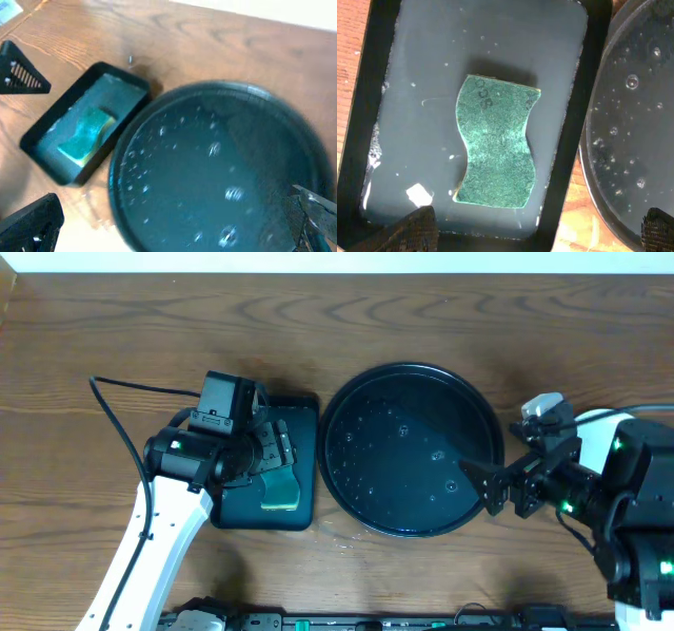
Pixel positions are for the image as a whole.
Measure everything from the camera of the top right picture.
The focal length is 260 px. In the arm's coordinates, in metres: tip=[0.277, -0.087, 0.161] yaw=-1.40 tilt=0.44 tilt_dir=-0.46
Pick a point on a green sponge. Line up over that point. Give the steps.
Green sponge: pixel (495, 141)
Spot straight below the gripper: (497, 150)
Gap right in the picture ≈ -0.002 m
Gap up in the picture ≈ 0.008 m
Picture right, in the arm's axes = (cos(yaw), sin(yaw)) = (cos(-1.40), sin(-1.40)) = (0.170, -0.985)
Picture up, in the arm's axes = (-sin(yaw), cos(yaw)) = (0.985, 0.170)
Move = gap right * picture right + gap up * picture up = -0.002 * (0.170, -0.985) + 0.008 * (0.985, 0.170) = (0.008, 0.003) m
Target = tip + move = (0.277, -0.087) + (0.008, 0.003) = (0.285, -0.084) m
Length of the move = sqrt(0.008^2 + 0.003^2) = 0.009 m
Lined up before moving (within 0.02 m)? 0.009 < 0.02, so yes
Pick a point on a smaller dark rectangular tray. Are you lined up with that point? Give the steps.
Smaller dark rectangular tray: pixel (404, 58)
Spot straight below the gripper: (497, 150)
Gap right in the picture ≈ -0.079 m
Gap up in the picture ≈ 0.082 m
Picture right, in the arm's axes = (cos(yaw), sin(yaw)) = (cos(-1.40), sin(-1.40)) = (0.170, -0.985)
Picture up, in the arm's axes = (-sin(yaw), cos(yaw)) = (0.985, 0.170)
Move = gap right * picture right + gap up * picture up = -0.079 * (0.170, -0.985) + 0.082 * (0.985, 0.170) = (0.067, 0.092) m
Target = tip + move = (0.277, -0.087) + (0.067, 0.092) = (0.344, 0.005) m
Length of the move = sqrt(0.067^2 + 0.092^2) = 0.114 m
Lined up (within 0.02 m)? 0.114 >= 0.02, so no
